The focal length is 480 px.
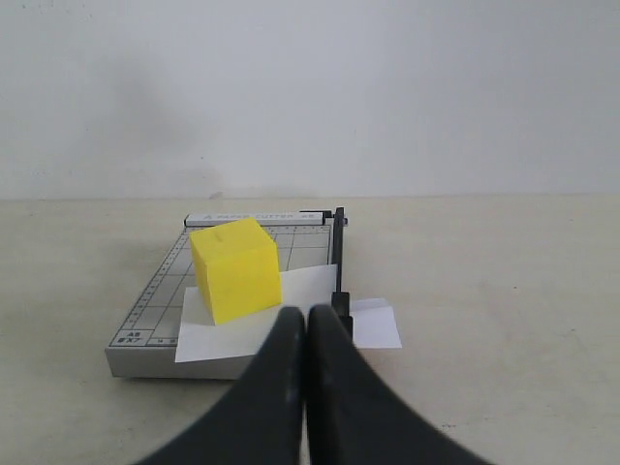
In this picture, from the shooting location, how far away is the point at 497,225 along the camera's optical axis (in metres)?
0.602

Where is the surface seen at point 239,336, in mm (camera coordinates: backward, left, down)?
(-385, 56, 100)

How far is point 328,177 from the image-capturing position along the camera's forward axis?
2.266 feet

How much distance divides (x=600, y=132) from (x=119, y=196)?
26.90 inches

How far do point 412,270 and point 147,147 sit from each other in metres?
0.420

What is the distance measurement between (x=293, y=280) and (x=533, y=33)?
1.361 feet

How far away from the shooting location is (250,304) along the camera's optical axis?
0.407 meters

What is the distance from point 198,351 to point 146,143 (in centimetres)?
41.2

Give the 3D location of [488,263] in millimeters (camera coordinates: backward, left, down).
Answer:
(-525, -197, 57)

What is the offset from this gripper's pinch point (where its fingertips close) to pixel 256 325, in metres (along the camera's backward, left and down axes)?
(-0.275, 0.043, 0.062)

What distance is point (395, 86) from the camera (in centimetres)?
61.9

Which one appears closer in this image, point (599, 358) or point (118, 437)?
point (118, 437)

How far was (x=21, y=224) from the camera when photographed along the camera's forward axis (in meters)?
0.690

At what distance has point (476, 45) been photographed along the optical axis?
586 mm

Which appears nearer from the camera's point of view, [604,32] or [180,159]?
[604,32]

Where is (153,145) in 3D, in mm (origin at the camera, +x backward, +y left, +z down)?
(-695, 225, -97)

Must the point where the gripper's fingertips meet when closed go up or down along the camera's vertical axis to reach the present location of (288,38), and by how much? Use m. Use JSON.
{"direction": "up", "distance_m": 0.251}

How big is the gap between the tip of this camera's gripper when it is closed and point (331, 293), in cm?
30.9

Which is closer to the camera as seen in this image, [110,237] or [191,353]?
[191,353]

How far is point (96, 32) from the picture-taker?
2.054ft

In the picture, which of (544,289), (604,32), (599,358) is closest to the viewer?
(599,358)

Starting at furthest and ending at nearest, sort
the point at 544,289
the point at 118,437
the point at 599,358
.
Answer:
1. the point at 544,289
2. the point at 599,358
3. the point at 118,437

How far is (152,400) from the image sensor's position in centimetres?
38.2

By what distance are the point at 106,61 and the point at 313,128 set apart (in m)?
0.290

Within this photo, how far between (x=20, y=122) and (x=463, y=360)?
67.3 cm

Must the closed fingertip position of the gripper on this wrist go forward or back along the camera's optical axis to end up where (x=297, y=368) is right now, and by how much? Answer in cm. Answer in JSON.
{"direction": "back", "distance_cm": 3.0}

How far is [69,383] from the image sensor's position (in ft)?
1.328
